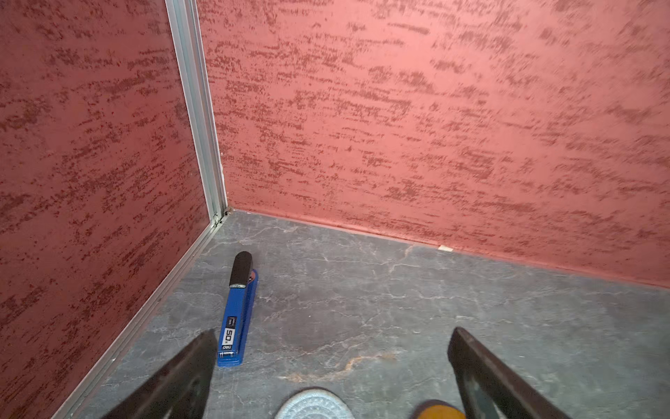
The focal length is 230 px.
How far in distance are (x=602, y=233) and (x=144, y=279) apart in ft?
3.054

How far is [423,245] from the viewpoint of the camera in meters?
0.561

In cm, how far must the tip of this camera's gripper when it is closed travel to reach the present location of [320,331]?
30.8

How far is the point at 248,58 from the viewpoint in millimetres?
420

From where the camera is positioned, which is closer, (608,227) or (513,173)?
(513,173)

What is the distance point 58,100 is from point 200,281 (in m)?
0.286

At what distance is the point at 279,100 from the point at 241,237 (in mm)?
274

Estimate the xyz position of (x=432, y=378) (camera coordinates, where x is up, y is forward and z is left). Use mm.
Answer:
(-232, 342, -145)

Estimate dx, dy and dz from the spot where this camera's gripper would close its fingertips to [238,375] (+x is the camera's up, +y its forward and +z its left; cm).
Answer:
(-15.8, 22.0, 12.5)

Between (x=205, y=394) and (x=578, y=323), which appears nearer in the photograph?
(x=205, y=394)

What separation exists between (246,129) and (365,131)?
0.808ft

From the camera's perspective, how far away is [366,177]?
0.517 m

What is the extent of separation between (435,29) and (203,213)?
57.3 centimetres

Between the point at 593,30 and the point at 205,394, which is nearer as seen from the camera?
the point at 205,394

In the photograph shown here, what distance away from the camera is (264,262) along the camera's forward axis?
46.4 cm

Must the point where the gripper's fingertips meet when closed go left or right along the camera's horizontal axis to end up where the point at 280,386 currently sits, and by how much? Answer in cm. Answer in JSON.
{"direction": "left", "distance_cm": 6.8}

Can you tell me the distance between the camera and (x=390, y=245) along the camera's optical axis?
548mm

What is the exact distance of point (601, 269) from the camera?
0.572m

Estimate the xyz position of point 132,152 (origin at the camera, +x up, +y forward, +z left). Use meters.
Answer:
(0.076, 0.349, 0.296)

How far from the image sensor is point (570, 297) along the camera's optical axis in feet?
1.619

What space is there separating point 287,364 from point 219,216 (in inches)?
14.79

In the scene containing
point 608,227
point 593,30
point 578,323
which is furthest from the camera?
point 608,227

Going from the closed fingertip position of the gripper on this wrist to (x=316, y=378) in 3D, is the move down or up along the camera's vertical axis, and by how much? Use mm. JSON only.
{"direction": "down", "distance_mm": 168}

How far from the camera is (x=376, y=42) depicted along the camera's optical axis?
382mm

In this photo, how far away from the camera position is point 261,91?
17.62 inches

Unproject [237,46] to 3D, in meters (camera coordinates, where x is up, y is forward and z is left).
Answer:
(0.263, 0.413, 0.167)

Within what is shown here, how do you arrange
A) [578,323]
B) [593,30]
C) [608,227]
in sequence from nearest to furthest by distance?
1. [593,30]
2. [578,323]
3. [608,227]
